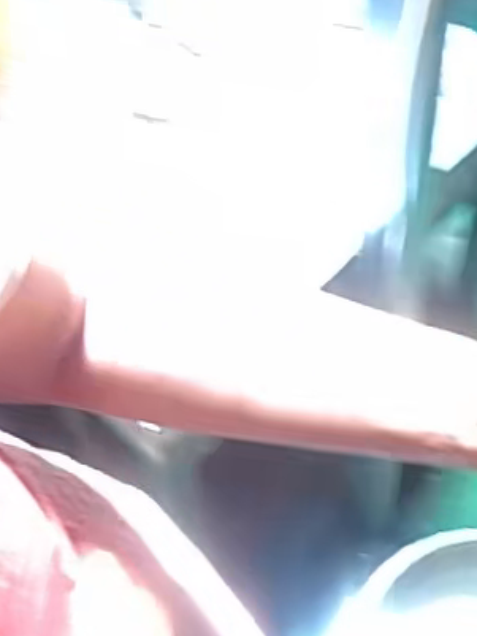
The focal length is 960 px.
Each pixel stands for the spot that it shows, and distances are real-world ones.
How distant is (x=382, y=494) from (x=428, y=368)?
44.93 inches

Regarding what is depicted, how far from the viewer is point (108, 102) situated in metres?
1.007

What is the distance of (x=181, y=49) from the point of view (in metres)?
1.042

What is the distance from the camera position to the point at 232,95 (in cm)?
95.7

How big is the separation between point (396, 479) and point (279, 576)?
231 mm

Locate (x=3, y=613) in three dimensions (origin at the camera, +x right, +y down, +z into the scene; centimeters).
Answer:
(-7.2, 9.1, 32.2)

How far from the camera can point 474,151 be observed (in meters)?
0.950

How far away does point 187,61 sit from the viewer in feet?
3.377

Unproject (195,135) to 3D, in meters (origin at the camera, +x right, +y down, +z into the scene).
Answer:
(-0.041, -0.179, 0.939)

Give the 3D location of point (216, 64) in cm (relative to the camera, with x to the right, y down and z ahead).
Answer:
(-2.4, -27.1, 102.0)

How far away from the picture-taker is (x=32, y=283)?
0.384 metres

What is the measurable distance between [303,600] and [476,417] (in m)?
1.127

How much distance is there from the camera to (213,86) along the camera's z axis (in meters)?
0.981

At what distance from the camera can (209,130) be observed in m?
0.934

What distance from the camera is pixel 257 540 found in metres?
1.543
